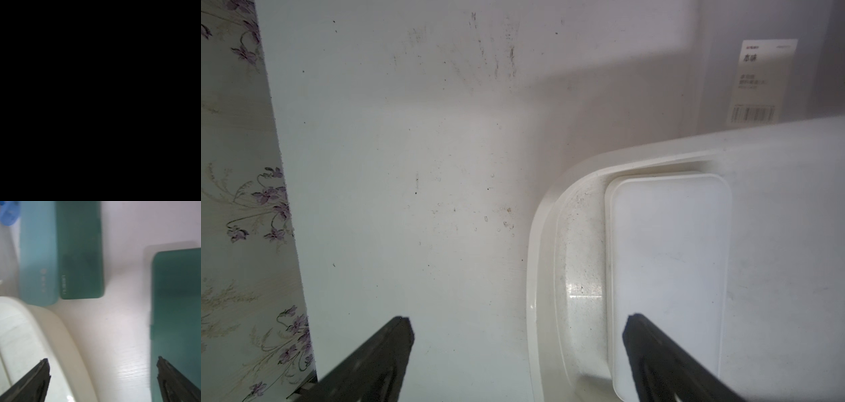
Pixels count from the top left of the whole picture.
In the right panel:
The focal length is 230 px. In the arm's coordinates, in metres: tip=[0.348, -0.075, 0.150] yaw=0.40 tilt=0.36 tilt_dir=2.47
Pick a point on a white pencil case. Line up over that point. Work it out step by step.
White pencil case: pixel (668, 271)
Spot straight below the gripper: (545, 227)
Offset right in the picture ≈ 0.109 m
Offset up in the picture ≈ -0.025 m
Picture right, in the arm's axes = (cos(yaw), sin(yaw)) = (cos(0.40), sin(0.40)) = (0.921, 0.389)
Picture up, in the arm's axes = (-sin(yaw), cos(yaw)) = (-0.389, 0.921)
Move = offset right × picture right + offset up × picture up = 0.109 × (0.921, 0.389) + (-0.025) × (-0.389, 0.921) = (0.110, 0.019) m
Target = tip + move = (0.348, -0.075) + (0.110, 0.019) = (0.458, -0.056) m
Distance to move = √(0.110² + 0.019²) = 0.112 m
Lined up before the move (within 0.02 m)? 0.112 ≥ 0.02, so no
